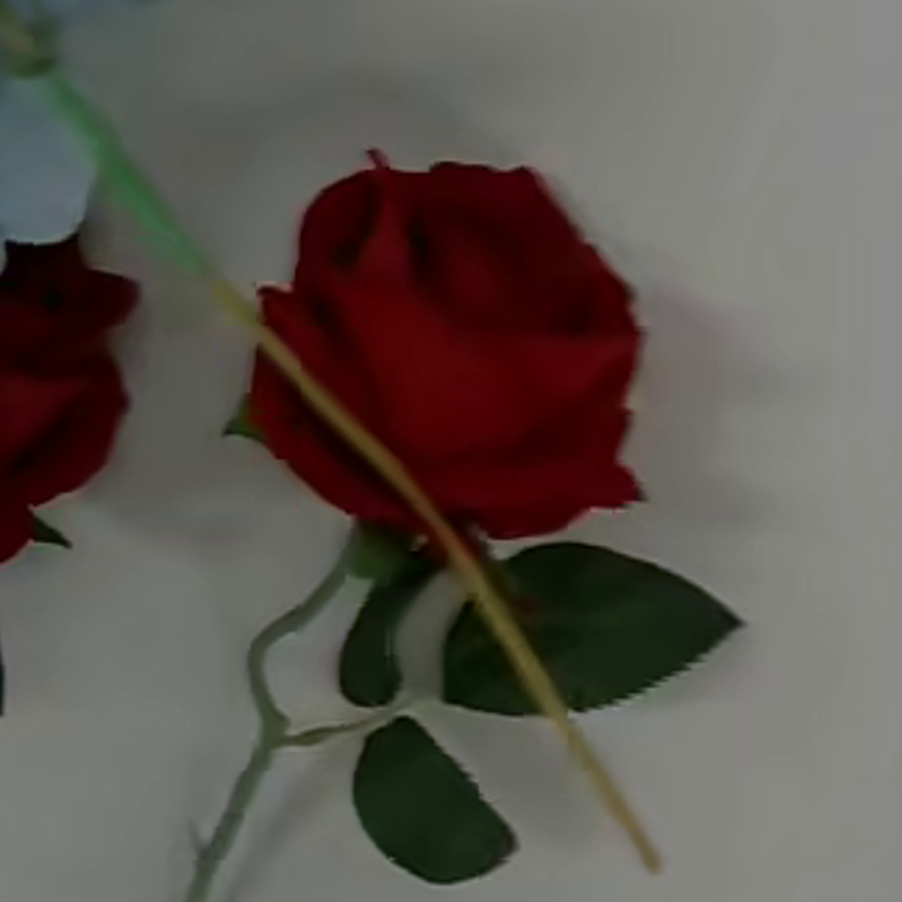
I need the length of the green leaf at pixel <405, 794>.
roughly 42 mm
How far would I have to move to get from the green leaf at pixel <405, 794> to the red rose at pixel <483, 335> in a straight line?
roughly 117 mm
